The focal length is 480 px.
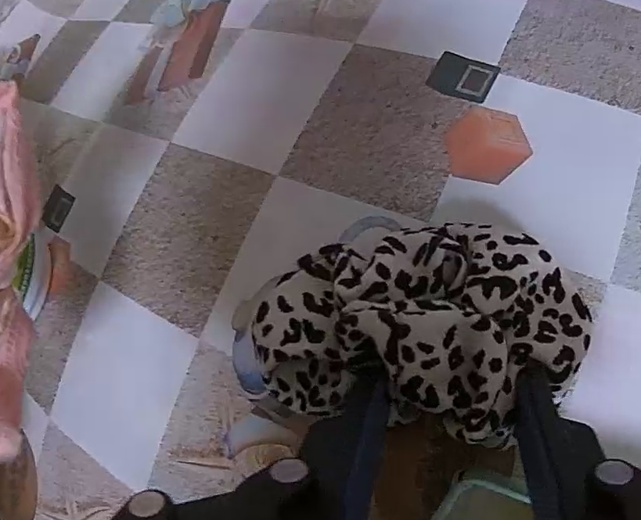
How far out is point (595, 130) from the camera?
14.4 cm

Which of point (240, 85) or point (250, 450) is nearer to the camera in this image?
point (250, 450)

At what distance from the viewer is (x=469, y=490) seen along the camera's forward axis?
0.329 ft

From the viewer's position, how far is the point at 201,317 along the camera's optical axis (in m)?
0.171

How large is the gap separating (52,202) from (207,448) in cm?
15.3

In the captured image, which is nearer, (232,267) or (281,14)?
(232,267)

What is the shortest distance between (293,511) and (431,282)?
0.230 ft

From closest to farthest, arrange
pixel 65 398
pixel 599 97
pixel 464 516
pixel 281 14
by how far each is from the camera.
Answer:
1. pixel 464 516
2. pixel 599 97
3. pixel 65 398
4. pixel 281 14

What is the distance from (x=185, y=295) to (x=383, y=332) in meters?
0.094

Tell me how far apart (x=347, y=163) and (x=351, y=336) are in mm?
77

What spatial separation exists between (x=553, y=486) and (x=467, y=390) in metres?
0.036

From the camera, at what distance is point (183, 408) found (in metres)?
0.163

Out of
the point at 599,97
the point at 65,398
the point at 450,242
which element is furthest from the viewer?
the point at 65,398

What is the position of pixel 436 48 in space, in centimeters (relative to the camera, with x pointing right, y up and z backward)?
(4.3, 8.6, -17.7)

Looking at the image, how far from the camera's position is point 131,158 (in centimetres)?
21.1

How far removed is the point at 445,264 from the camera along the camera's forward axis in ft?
0.405

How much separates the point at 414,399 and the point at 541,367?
0.107ft

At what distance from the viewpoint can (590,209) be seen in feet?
0.448

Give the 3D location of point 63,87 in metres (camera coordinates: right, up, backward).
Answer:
(-0.167, 0.102, -0.257)

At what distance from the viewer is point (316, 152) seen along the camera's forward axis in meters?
0.177

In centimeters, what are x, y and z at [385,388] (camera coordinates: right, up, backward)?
(1.5, -3.1, -11.1)

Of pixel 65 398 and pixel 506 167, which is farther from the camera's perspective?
pixel 65 398

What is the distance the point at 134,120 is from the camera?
22.0 cm
